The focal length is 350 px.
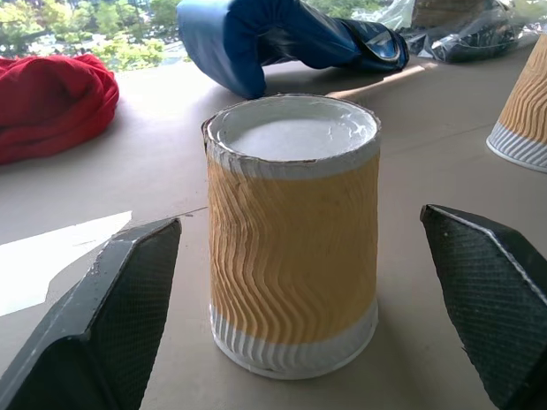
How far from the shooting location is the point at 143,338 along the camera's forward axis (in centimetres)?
7.2

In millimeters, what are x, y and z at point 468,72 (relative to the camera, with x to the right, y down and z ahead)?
(236, -161, 424)

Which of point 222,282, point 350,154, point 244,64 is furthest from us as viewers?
point 244,64

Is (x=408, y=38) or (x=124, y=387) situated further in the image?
(x=408, y=38)

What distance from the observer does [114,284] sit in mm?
63

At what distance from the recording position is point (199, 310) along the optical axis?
5.53 inches

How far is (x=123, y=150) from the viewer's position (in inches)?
10.63

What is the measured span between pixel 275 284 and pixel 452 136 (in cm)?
23.4

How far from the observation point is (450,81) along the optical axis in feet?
1.311

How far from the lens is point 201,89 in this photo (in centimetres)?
39.5

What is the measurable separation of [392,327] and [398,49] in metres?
0.396

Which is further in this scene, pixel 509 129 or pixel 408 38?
pixel 408 38

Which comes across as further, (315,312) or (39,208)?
(39,208)

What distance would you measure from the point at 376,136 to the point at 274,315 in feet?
0.209

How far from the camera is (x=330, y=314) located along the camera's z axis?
0.114 meters

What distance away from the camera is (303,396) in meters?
0.112

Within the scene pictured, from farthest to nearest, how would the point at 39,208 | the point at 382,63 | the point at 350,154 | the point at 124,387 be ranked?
the point at 382,63
the point at 39,208
the point at 350,154
the point at 124,387

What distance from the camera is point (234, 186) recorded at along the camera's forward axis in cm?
9.8

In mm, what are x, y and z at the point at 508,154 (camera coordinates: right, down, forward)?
(165, -36, 246)

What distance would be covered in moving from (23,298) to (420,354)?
0.158m

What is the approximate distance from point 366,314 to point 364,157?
0.196ft

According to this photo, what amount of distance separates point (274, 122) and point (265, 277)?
0.172 ft

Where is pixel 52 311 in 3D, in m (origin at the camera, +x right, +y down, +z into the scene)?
(-0.039, 0.019, 0.061)
